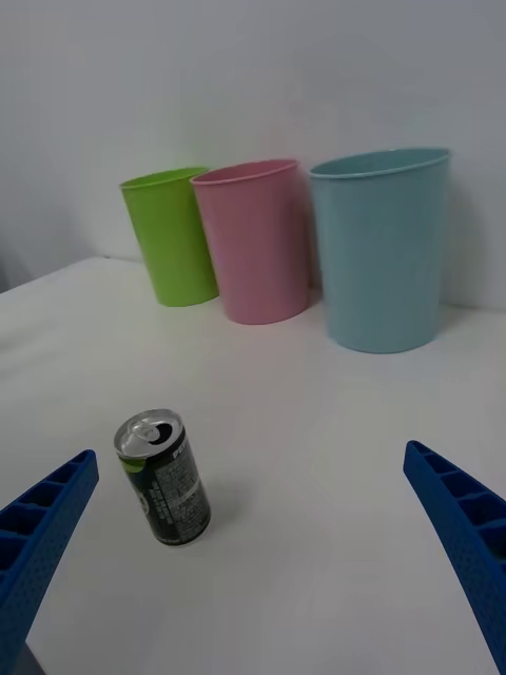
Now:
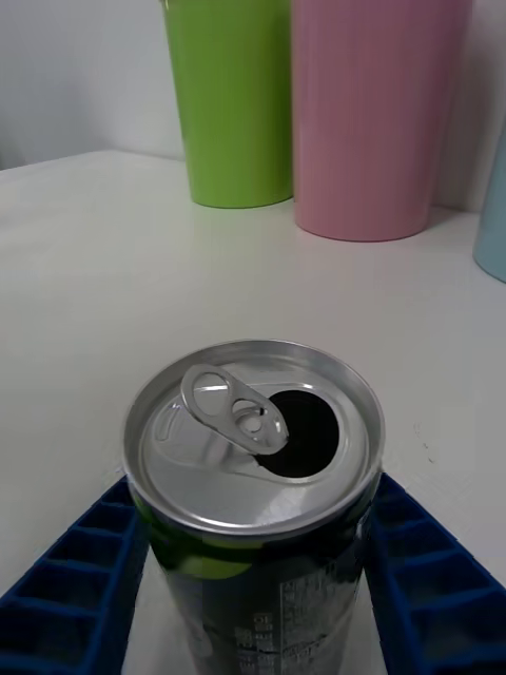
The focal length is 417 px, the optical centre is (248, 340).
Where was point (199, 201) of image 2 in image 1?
[162, 303]
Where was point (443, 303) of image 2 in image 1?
[296, 363]
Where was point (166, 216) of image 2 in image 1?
[137, 317]
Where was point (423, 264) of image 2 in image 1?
[294, 337]
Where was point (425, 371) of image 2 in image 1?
[273, 406]
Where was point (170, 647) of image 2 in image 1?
[140, 531]
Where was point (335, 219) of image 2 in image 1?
[243, 313]
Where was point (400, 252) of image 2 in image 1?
[283, 330]
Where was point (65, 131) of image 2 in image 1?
[56, 243]
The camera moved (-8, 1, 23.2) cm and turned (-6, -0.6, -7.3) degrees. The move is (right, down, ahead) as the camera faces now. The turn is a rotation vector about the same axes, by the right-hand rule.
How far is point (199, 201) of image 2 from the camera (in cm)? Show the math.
Match in image 1: (162, 303)
Lens distortion: small
With the camera's turn undone = (162, 303) rotated by (6, 0.6, 7.3) degrees = (173, 248)
Disparity in y = 248 - 201 = 47 px
Pixels from centre = 248 - 340 = -92 px
Depth = (focal length * move down - pixels from centre * move ahead) / disparity = (417 * 1 - (-92) * 23.2) / 47 = (417 - (-2134.4)) / 47 = 2551.4 / 47 = 54.3 cm
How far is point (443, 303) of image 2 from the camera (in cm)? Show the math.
Match in image 1: (296, 363)
Lens distortion: small
With the camera's turn undone = (296, 363) rotated by (6, 0.6, 7.3) degrees = (300, 326)
Disparity in x = 300 - 443 = -143 px
Pixels from centre = 300 - 248 = 52 px
Depth = (focal length * move right - pixels from centre * move ahead) / disparity = (417 * (-8) - 52 * 23.2) / (-143) = (-3336 - 1206.4) / (-143) = -4542.4 / (-143) = 31.8 cm
